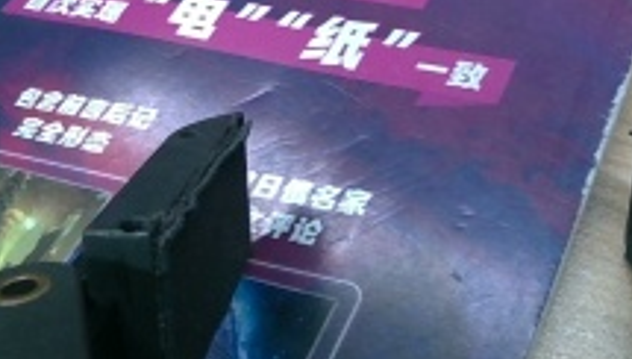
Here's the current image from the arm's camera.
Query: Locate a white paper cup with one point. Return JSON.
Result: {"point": null}
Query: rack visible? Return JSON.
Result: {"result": false}
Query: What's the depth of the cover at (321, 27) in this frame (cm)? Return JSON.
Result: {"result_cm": 13}
